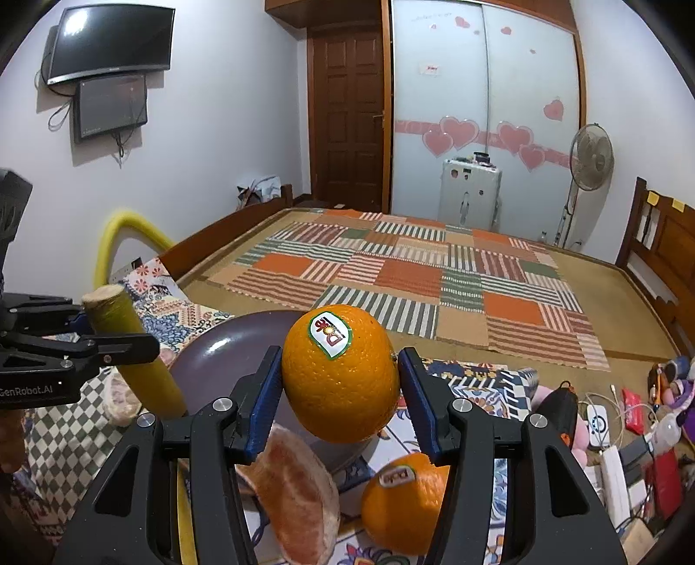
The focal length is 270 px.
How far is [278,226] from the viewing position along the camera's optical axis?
1.13 meters

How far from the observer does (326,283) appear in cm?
73.0

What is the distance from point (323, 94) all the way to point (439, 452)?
2.92m

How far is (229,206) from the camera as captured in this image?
1.76m

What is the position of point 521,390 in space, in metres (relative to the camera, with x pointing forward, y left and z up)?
(0.202, -0.176, -0.098)

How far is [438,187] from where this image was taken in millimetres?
1803

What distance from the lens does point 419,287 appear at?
27.63 inches

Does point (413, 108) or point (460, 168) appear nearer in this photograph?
point (460, 168)

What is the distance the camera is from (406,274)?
0.76m

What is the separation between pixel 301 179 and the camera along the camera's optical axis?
8.946 ft

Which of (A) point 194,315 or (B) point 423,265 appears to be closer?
(A) point 194,315

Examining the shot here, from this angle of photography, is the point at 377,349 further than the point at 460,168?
No

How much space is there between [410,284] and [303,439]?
1.980 feet

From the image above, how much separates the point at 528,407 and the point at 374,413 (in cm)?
19.5

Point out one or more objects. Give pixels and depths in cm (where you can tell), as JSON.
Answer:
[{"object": "stickered orange", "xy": [341, 378], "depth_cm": 8.9}, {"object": "peeled pomelo segment", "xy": [296, 491], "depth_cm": 11.0}, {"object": "yellow padded bar", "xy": [106, 246]}]

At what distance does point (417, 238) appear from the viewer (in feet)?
3.26

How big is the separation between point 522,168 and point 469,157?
1.569ft

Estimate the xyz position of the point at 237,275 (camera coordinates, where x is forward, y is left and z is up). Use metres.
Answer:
(0.782, 0.312, 0.041)
